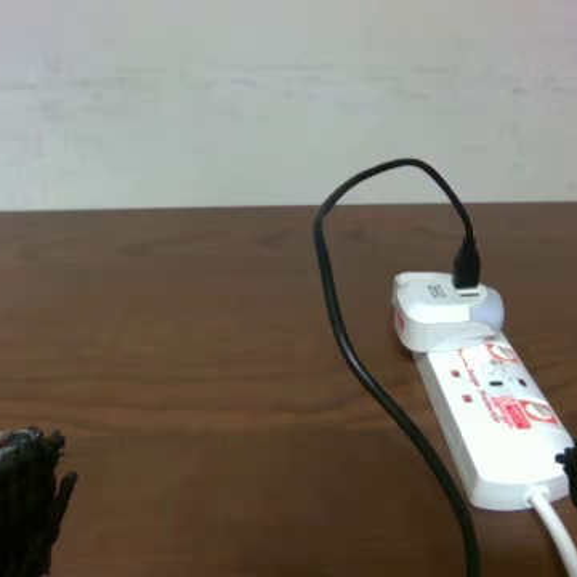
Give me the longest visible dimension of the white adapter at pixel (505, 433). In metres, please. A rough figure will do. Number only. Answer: 0.15
